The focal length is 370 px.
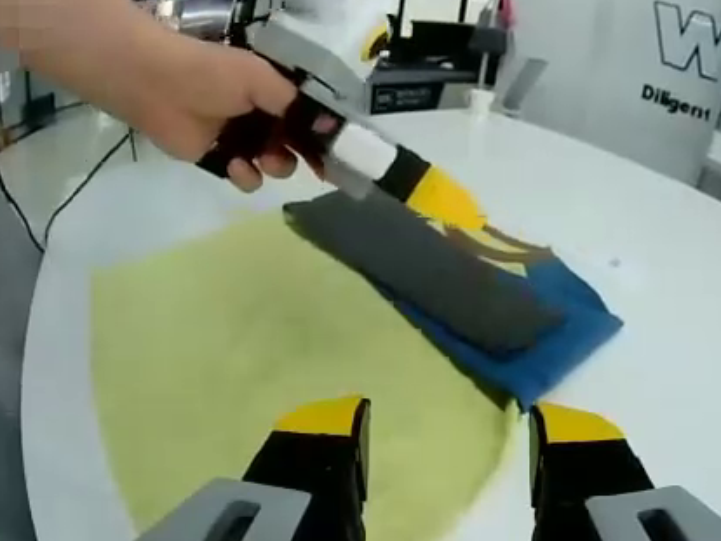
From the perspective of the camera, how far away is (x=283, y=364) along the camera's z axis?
0.848ft

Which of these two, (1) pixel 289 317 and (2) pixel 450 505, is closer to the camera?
(2) pixel 450 505

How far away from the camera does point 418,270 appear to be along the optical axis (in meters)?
0.344

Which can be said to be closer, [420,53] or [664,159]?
[664,159]

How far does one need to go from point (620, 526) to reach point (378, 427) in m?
0.184

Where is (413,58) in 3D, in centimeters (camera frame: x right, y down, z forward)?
(33.9, -159.5, 243.2)

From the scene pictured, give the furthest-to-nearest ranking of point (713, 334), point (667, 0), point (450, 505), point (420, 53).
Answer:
point (420, 53), point (667, 0), point (713, 334), point (450, 505)

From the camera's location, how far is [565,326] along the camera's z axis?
27.1 cm

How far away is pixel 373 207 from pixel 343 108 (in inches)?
10.23

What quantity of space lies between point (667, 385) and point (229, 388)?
0.333 meters

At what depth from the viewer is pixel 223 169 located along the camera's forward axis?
8.84 inches

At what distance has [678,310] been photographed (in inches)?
10.96

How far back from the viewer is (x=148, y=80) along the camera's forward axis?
16.4 centimetres

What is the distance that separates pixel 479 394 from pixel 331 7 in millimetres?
263

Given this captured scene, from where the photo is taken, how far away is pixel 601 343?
0.830 ft

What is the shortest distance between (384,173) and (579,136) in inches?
101.21

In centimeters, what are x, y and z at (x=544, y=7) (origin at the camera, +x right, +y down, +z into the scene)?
(118.6, -183.8, 184.4)

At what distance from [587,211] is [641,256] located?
0.125 meters

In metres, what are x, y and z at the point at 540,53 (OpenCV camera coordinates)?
(1.200, -1.531, 2.024)

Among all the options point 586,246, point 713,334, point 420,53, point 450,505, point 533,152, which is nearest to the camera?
point 450,505

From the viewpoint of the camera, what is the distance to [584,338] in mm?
256

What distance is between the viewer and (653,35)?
4.708 ft

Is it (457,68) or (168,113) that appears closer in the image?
(168,113)
